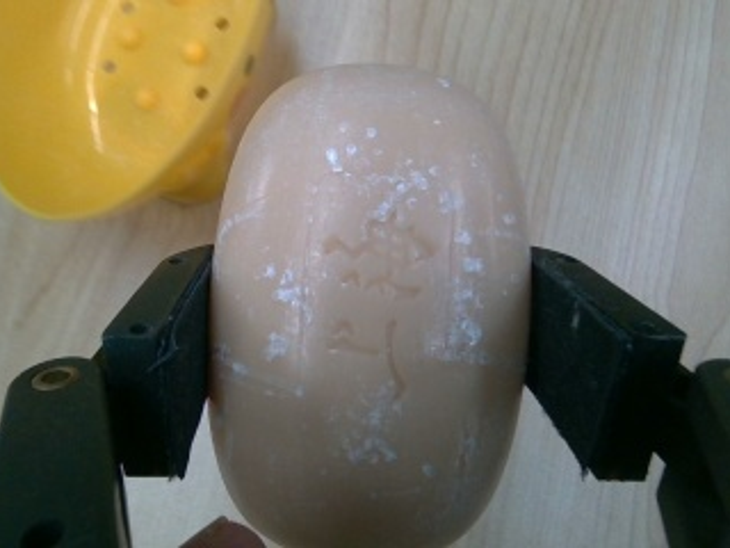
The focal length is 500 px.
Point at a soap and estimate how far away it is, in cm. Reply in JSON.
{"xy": [368, 295], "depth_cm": 7.3}
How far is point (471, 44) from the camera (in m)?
0.174
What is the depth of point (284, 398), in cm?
7.4
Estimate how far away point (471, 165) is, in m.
0.077
